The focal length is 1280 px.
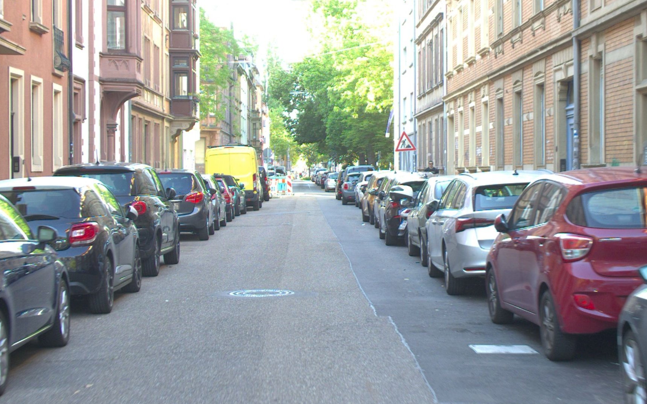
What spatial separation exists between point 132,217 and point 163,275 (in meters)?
3.40

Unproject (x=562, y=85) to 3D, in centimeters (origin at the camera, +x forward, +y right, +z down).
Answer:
(2918, 543, -264)

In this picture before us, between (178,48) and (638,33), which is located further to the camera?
(178,48)

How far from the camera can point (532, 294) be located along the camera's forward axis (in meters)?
11.2

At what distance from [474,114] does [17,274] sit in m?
37.3

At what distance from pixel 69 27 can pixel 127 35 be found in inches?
342

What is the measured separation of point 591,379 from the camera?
9.48 metres

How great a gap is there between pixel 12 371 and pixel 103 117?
99.6ft

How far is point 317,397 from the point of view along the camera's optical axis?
846cm

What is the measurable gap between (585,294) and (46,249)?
4.19m

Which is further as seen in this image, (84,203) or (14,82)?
(14,82)

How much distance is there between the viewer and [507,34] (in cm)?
3727

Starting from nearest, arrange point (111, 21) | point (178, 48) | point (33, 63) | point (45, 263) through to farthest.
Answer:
point (45, 263), point (33, 63), point (111, 21), point (178, 48)

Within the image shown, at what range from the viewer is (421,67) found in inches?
2648

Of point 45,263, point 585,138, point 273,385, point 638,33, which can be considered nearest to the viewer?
point 273,385

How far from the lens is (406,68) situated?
78126mm

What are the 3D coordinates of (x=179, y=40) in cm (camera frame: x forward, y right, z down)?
(6135, -688, -769)

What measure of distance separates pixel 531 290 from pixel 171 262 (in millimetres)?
10810

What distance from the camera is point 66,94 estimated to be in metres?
33.7

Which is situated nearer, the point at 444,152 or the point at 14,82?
the point at 14,82

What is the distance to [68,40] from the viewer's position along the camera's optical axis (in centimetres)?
3375

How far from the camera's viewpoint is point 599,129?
998 inches

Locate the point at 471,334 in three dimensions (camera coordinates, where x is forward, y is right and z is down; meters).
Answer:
(11.69, 1.34, 1.20)
